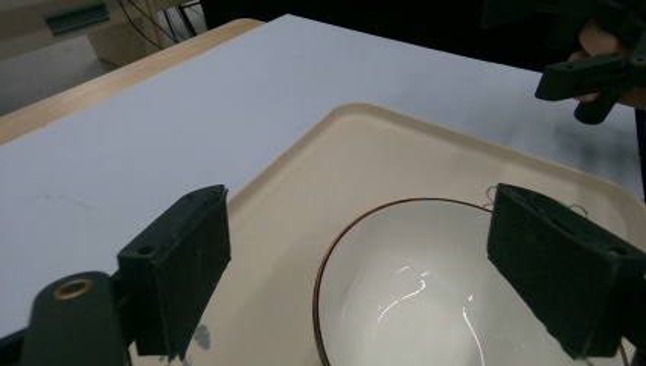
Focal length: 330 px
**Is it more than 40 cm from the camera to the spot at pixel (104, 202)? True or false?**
false

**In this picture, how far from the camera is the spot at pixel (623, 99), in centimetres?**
26.6 cm

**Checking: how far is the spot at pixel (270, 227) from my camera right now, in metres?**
0.234 m

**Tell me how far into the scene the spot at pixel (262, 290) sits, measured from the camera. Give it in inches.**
7.9 in

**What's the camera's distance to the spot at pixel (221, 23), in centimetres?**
125.9 cm

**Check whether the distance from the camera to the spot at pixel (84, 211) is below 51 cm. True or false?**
true

